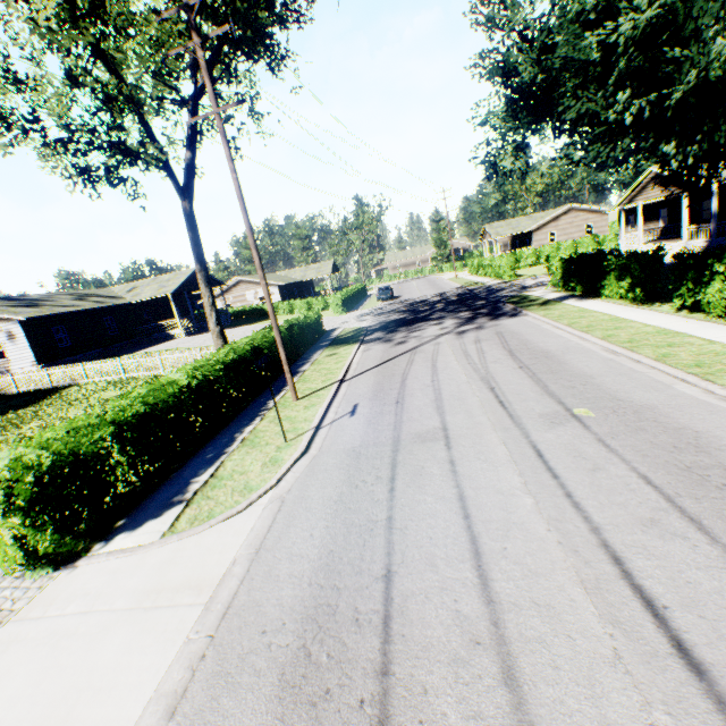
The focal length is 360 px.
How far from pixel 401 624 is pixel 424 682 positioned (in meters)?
0.64

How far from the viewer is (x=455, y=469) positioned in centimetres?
673

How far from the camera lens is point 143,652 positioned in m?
4.37

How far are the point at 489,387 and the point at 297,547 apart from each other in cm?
685

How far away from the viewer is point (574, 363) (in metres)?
10.6

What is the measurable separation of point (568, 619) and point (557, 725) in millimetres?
988

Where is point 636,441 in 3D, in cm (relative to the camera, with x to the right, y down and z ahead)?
(480, 138, 636)

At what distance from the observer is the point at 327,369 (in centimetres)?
1591

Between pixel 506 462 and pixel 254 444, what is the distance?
6.27 meters

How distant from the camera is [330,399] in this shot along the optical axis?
11867 mm

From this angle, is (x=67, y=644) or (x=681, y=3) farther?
(x=681, y=3)

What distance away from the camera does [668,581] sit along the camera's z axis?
3881 millimetres

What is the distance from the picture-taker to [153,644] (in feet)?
14.6

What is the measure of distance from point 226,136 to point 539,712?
13.2 metres

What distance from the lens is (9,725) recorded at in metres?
3.84

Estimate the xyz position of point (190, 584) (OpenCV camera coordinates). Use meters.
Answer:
(-2.51, 3.22, 5.28)

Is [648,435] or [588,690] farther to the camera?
[648,435]

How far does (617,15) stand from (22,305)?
122 ft

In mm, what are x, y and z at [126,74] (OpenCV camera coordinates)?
(-11708, -14291, 17969)

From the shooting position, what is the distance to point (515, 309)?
20375mm

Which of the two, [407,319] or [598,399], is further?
[407,319]

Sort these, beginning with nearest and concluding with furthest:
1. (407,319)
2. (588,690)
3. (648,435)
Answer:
(588,690) < (648,435) < (407,319)

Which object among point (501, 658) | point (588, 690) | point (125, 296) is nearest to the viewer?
point (588, 690)
